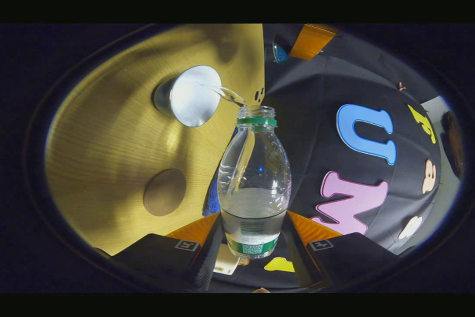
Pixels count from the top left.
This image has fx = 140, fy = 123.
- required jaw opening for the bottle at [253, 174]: 5.8 cm
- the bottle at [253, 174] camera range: 9.8 cm
